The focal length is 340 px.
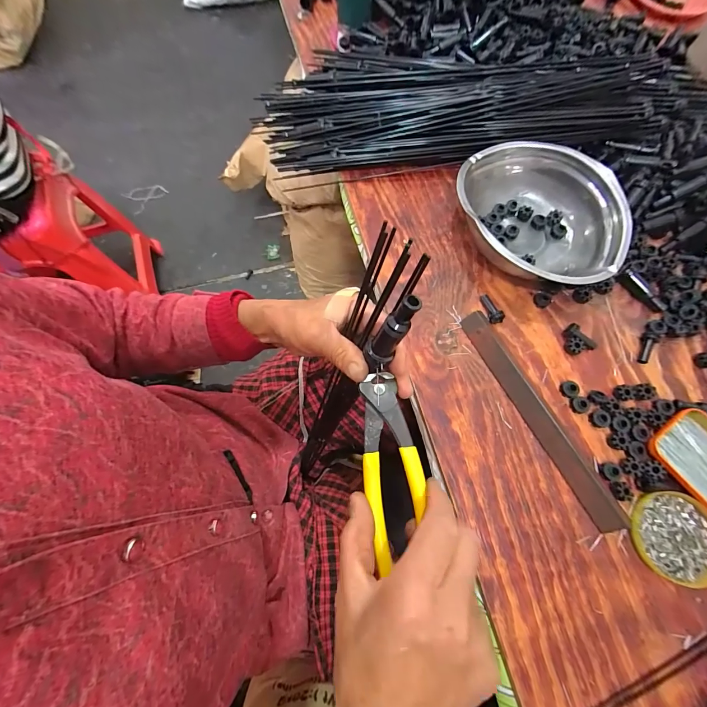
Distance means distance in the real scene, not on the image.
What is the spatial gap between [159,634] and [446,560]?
15.8cm

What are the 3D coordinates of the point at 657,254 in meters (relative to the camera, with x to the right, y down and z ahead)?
(0.408, -0.133, 0.456)

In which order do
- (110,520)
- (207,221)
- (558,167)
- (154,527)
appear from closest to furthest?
(110,520), (154,527), (558,167), (207,221)

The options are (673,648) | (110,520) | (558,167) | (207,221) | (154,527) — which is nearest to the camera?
(110,520)

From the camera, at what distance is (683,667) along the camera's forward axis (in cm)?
31.5

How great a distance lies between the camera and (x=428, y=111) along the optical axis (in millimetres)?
487

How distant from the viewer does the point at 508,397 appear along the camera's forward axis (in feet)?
1.30

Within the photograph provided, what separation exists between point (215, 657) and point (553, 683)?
0.31 meters

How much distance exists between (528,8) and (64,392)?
856 millimetres

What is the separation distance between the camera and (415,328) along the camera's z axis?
1.416 feet

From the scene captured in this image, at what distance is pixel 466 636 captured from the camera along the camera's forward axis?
0.18 m

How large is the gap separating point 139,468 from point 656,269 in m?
0.61

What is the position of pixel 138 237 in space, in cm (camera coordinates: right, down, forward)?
(-81.1, -43.6, 128.0)

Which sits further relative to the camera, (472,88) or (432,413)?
(472,88)

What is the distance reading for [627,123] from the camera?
46.4 centimetres

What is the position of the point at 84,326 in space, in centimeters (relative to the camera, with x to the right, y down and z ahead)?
(-23.1, -2.3, 29.2)

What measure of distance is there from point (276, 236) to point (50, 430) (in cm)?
140.6

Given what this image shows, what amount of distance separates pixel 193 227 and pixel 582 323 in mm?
1561

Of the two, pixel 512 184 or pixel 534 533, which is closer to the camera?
pixel 534 533

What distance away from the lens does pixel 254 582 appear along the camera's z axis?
294 mm

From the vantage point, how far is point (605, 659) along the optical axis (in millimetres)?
318

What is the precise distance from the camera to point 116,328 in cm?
33.3

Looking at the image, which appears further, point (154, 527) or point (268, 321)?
point (268, 321)
